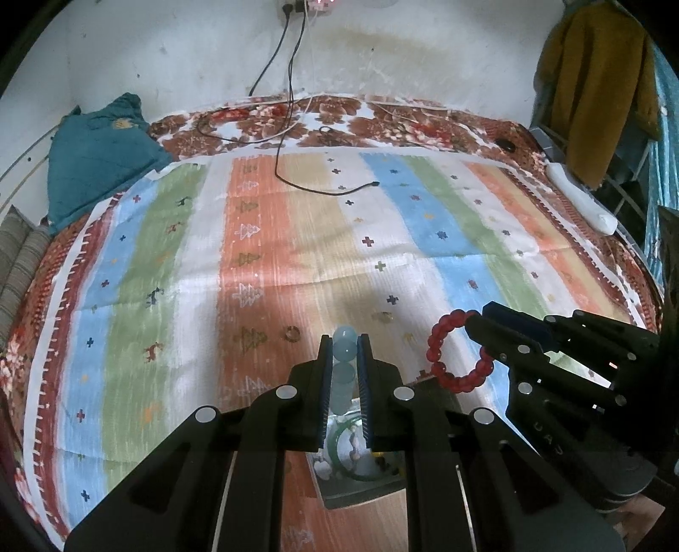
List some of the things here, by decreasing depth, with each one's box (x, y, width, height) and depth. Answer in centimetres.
- striped colorful cloth: [24, 146, 625, 405], 32.4 cm
- brown ring: [284, 326, 17, 17], 30.2 cm

